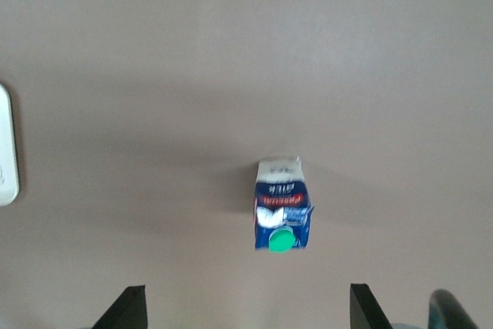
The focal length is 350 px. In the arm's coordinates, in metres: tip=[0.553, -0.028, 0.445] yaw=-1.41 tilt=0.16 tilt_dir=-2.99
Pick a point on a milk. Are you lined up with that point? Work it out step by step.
Milk: at (282, 206)
Spot straight below the gripper: (261, 127)
Gap right in the picture ≈ 0.028 m
Gap up in the picture ≈ -0.071 m
Picture right, in the arm's axes = (cos(yaw), sin(yaw)) = (cos(-1.41), sin(-1.41)) = (0.160, -0.987)
Picture up, in the arm's axes = (-sin(yaw), cos(yaw)) = (0.987, 0.160)
Move = gap right * picture right + gap up * picture up = 0.028 * (0.160, -0.987) + (-0.071) * (0.987, 0.160) = (-0.066, -0.039) m
Goal = tip + move = (0.553, -0.028) + (-0.066, -0.039) = (0.487, -0.067) m
Length of the move = sqrt((-0.066)^2 + (-0.039)^2) = 0.077 m
Lined up (within 0.02 m)? 0.077 >= 0.02, so no
